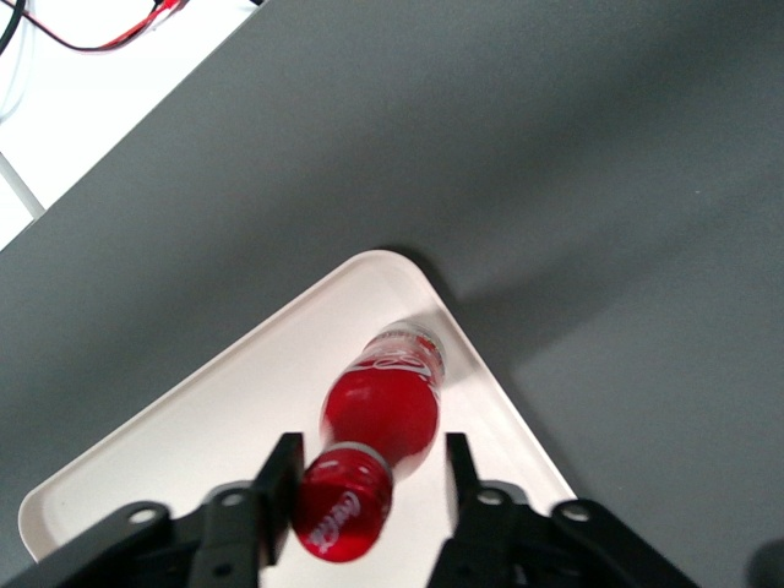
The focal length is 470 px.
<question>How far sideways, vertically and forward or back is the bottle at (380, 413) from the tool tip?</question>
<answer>Right 0.4 centimetres, up 1.1 centimetres, forward 1.1 centimetres.</answer>
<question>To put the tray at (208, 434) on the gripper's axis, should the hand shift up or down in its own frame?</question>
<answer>Down.</answer>
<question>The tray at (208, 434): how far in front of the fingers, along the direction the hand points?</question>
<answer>16.8 centimetres.</answer>
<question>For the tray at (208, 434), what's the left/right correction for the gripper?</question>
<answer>Left 12.4 centimetres.</answer>
